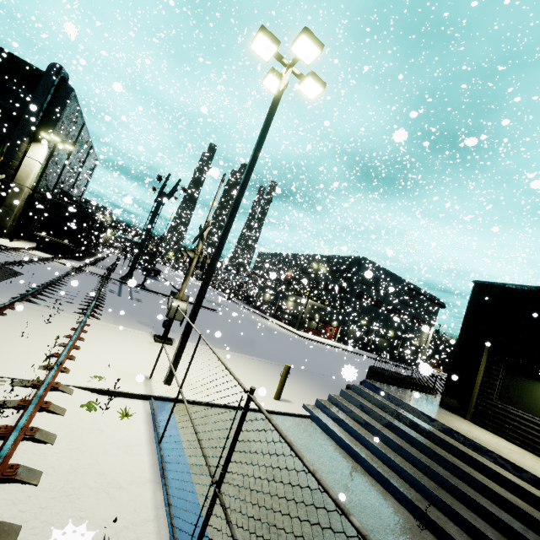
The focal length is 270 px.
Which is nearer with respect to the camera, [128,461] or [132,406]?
[128,461]

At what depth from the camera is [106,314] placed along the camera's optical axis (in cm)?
1226

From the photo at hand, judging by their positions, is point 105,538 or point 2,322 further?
point 2,322

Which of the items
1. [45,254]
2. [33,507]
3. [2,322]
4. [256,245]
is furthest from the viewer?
[45,254]

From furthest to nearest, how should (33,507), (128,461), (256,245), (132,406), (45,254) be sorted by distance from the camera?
1. (45,254)
2. (256,245)
3. (132,406)
4. (128,461)
5. (33,507)

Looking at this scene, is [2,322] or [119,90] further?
[2,322]

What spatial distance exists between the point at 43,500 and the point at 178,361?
4015 millimetres

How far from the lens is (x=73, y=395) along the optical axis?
17.6ft

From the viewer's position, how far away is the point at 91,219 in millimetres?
28938

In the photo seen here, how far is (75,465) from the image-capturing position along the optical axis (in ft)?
12.6

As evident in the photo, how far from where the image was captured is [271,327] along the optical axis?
33.0 metres

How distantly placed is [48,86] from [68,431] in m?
30.4

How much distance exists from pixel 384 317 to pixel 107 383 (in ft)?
163

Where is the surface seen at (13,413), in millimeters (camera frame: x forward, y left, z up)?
(4273, 4053, -2264)

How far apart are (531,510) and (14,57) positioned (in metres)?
39.4

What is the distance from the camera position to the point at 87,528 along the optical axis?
3.11 m

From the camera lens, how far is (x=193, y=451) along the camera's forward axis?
5051 mm

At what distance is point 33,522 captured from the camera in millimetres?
2902

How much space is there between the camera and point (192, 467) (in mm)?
4633

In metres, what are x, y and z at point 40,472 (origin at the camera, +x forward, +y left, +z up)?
(3.46, 2.95, -2.59)

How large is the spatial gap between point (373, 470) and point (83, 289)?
16.3 meters

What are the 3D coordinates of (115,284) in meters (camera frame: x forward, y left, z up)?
(21.70, 12.45, -1.19)

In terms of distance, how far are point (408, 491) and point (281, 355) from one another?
1235cm
